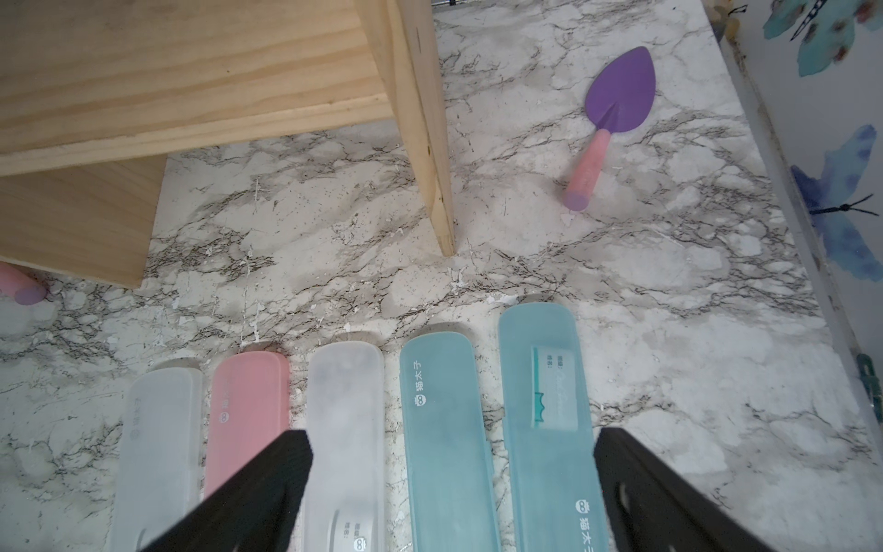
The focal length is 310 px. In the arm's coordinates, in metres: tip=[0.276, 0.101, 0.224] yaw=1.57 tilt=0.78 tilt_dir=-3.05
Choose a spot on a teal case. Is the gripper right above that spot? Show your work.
Teal case: pixel (446, 439)
Where the gripper would land: (465, 403)
Offset right in the picture ≈ -0.019 m
Offset up in the picture ≈ -0.030 m
Picture right, in the arm's axes = (cos(yaw), sin(yaw)) = (cos(1.57), sin(1.57)) = (0.001, 1.000)
Picture up, in the arm's axes = (-sin(yaw), cos(yaw)) = (-1.000, 0.001)
Move = offset right × picture right + offset up × picture up = -0.019 × (0.001, 1.000) + (-0.030) × (-1.000, 0.001) = (0.030, -0.019) m
Target = tip + move = (0.276, 0.101) + (0.030, -0.019) = (0.306, 0.082) m
Length of the move = √(0.030² + (-0.019)²) = 0.036 m
Lined up (within 0.02 m)? 0.036 ≥ 0.02, so no
